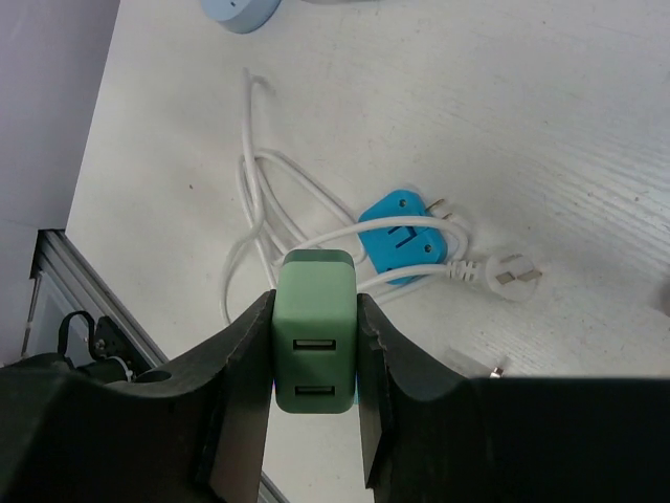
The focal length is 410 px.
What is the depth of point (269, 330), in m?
0.125
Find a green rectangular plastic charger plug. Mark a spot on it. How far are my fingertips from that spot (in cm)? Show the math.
Where the fingertips would meet: pixel (317, 303), depth ≈ 14.9 cm
Green rectangular plastic charger plug: pixel (315, 322), depth ≈ 12.1 cm
Forward = object depth - fingertip depth = 12.1 - 14.9 = -2.8 cm
Right of the fingertips ≈ 0.0 cm
Down from the fingertips ≈ 0.2 cm
Distance = √(forward² + right² + down²) = √((-2.8)² + 0.0² + 0.2²) = 2.8 cm
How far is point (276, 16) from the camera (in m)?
0.394
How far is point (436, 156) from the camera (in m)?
0.312
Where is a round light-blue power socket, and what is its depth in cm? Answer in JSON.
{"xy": [238, 18], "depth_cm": 39.0}
